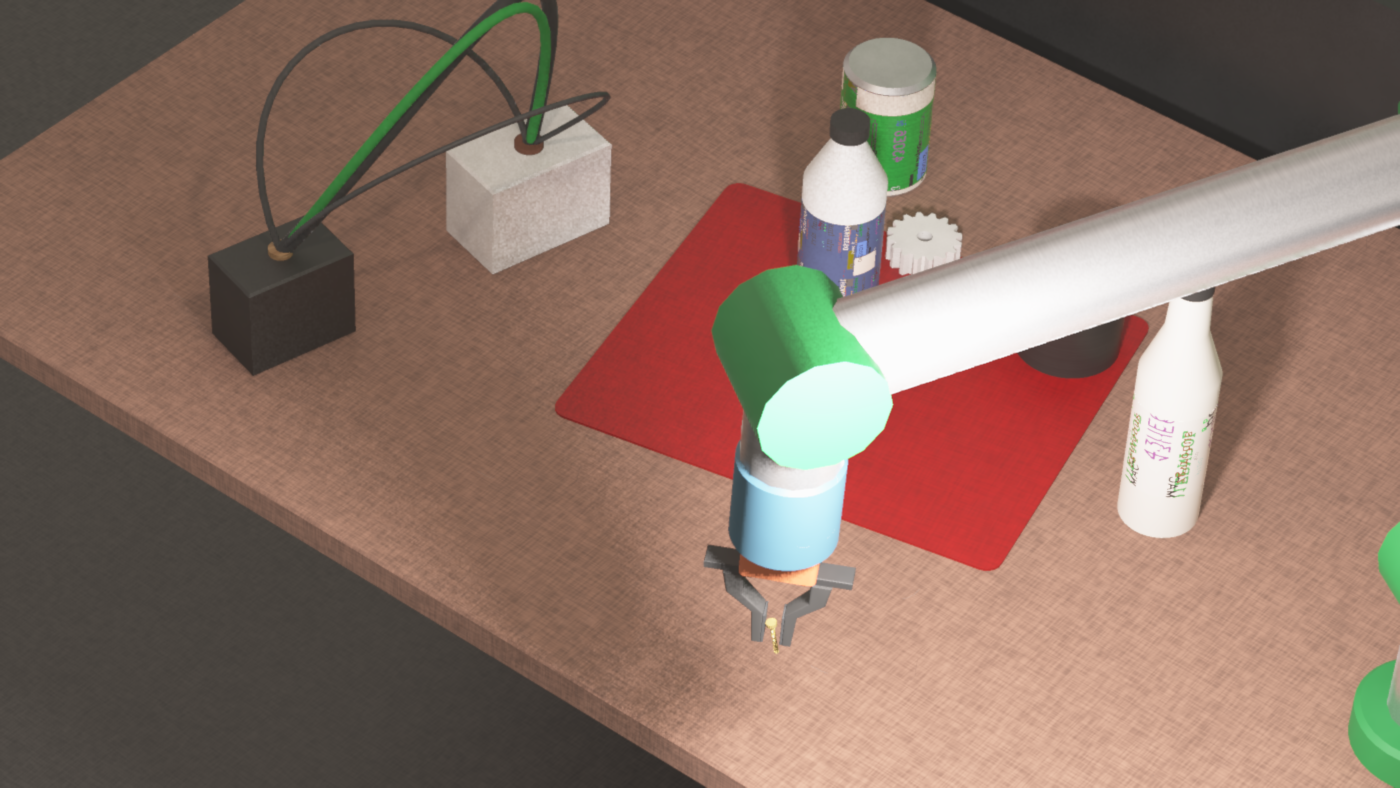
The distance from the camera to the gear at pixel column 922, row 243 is 3.08m.
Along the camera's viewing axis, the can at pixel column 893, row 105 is 3.09m out.
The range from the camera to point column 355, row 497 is 2.87m.
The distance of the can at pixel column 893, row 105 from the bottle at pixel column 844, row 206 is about 0.18m.
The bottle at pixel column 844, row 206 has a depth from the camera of 2.94m.
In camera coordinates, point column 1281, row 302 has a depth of 3.08m.
